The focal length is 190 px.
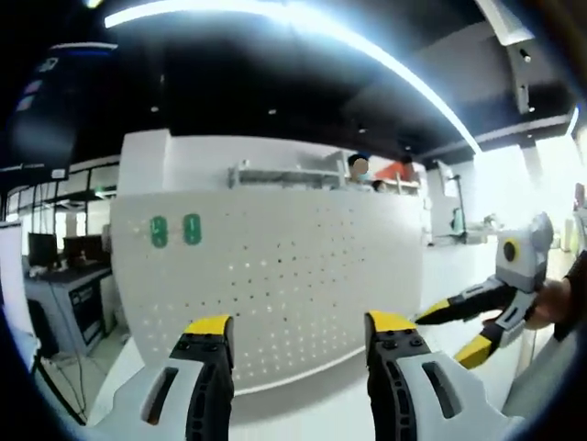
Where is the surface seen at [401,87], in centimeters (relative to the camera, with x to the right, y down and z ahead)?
(150.0, -195.3, 198.1)

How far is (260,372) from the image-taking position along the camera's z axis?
0.902 ft

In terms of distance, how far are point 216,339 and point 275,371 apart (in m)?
0.309

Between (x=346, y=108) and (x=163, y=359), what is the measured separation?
309.3 centimetres

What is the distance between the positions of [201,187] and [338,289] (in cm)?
252.5

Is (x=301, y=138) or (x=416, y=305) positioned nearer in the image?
(x=416, y=305)

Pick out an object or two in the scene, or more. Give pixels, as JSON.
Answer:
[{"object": "white bench", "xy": [312, 410]}]

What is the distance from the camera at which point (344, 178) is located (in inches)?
106.02

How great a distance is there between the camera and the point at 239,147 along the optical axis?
2.606m

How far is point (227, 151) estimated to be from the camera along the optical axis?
254.2cm

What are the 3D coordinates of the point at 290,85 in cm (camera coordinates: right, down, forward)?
(-7.5, -167.6, 193.6)

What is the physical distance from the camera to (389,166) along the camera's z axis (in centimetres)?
391.9

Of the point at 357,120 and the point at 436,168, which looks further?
the point at 436,168

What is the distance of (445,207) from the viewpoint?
153.91 inches

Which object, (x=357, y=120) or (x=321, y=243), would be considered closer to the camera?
(x=321, y=243)

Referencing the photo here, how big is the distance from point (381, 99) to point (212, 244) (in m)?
3.055

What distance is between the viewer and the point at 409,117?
2.608 metres

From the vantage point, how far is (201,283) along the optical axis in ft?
0.822
